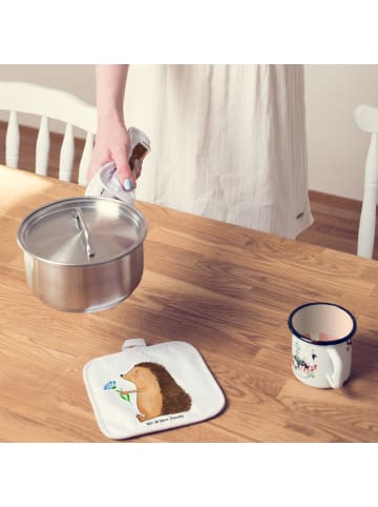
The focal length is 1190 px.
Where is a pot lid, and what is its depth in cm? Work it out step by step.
Pixel: (82, 230)
Edge pixels: (17, 236), (146, 226)
Apparent size = √((146 − 17)² + (236 − 226)²) = 129 px
True size ≈ 18.3 cm
Distance from the camera = focal length × true size / apparent size = 1190 × 18.3 / 129 = 168.8 cm
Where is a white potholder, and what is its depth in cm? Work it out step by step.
Pixel: (150, 388)
Edge pixels: (87, 391), (217, 385)
Apparent size = √((217 − 87)² + (391 − 385)²) = 130 px
True size ≈ 17.9 cm
Distance from the camera = focal length × true size / apparent size = 1190 × 17.9 / 130 = 163.9 cm
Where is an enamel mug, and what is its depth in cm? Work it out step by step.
Pixel: (321, 344)
Edge pixels: (320, 303), (323, 387)
Apparent size = √((323 − 320)² + (387 − 303)²) = 84 px
True size ≈ 11.5 cm
Distance from the camera = focal length × true size / apparent size = 1190 × 11.5 / 84 = 162.9 cm
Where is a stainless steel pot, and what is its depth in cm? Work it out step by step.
Pixel: (83, 252)
Edge pixels: (24, 259), (142, 245)
Apparent size = √((142 − 24)² + (259 − 245)²) = 119 px
True size ≈ 16.3 cm
Distance from the camera = focal length × true size / apparent size = 1190 × 16.3 / 119 = 163.0 cm
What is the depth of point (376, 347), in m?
1.710
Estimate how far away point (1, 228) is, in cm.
201.2
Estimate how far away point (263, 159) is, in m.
2.254
